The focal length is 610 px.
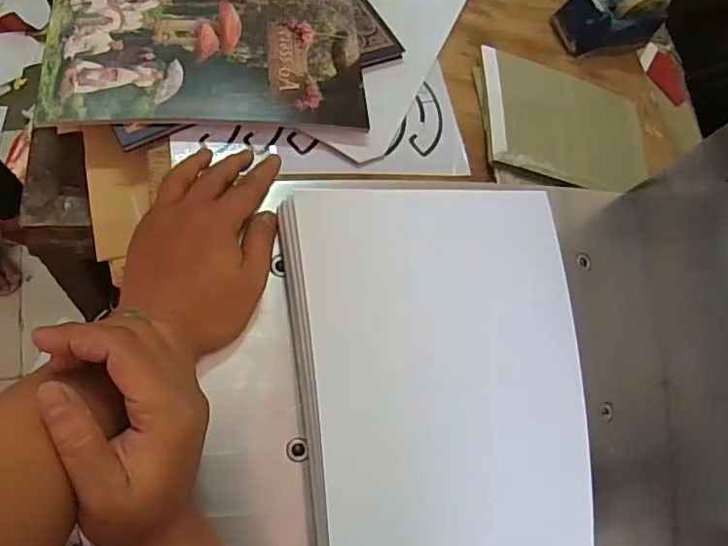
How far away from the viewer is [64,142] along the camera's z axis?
1.708 ft

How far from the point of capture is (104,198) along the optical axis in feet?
1.624

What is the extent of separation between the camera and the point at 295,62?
53.2 cm

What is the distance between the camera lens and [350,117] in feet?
1.784

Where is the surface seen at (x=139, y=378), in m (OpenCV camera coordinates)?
(-0.106, 0.050, 0.270)

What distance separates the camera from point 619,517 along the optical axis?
458 mm

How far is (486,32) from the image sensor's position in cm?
63.6

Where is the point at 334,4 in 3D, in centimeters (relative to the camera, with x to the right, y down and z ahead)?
(-1.5, -26.8, 56.3)

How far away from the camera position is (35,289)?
1083 millimetres

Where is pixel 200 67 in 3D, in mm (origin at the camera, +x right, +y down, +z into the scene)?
(-136, -187, 504)

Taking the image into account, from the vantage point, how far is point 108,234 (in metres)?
0.486

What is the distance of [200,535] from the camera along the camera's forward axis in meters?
0.302
